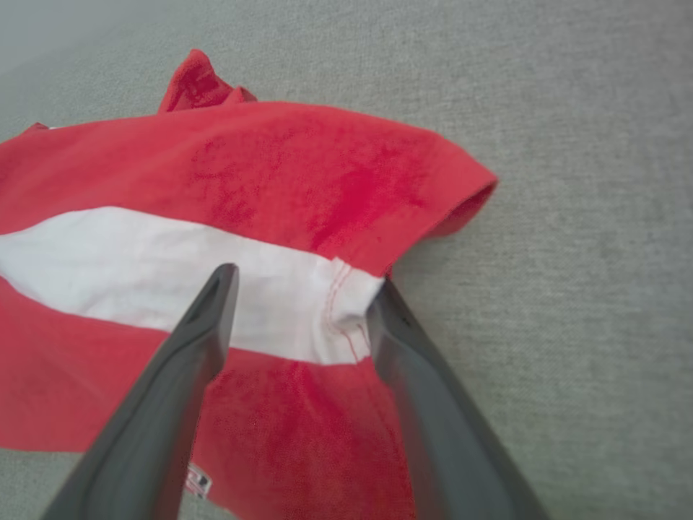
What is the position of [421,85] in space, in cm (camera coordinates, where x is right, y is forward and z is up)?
(3.3, 16.0, 7.7)

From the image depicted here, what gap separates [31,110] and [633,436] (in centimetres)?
43.1

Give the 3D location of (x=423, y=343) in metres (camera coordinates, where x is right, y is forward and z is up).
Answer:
(0.017, 0.083, -0.019)

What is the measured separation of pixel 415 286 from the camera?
5.00 inches

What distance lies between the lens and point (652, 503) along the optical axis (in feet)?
0.316

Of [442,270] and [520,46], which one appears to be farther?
[520,46]

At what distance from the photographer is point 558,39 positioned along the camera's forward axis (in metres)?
0.153

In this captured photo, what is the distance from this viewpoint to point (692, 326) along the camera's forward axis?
0.350 ft

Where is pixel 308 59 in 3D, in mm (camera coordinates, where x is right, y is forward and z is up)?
(-21, 187, 108)

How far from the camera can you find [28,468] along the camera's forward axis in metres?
0.146

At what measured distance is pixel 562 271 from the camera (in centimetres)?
11.9

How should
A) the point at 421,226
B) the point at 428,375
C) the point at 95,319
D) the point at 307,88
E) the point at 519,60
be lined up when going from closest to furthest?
the point at 428,375 < the point at 421,226 < the point at 95,319 < the point at 519,60 < the point at 307,88

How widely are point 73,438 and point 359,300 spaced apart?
0.143m

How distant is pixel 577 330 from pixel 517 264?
0.025m

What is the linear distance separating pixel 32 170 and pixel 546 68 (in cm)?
23.4

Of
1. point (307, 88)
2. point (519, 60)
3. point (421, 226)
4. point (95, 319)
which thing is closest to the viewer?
point (421, 226)

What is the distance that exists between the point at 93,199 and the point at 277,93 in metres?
0.105

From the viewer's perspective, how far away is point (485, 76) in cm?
15.4

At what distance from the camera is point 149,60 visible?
0.795 feet

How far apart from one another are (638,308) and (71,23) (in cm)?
95.1

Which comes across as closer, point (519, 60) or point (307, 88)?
point (519, 60)

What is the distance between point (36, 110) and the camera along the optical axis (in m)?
0.269

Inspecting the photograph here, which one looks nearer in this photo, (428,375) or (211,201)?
(428,375)
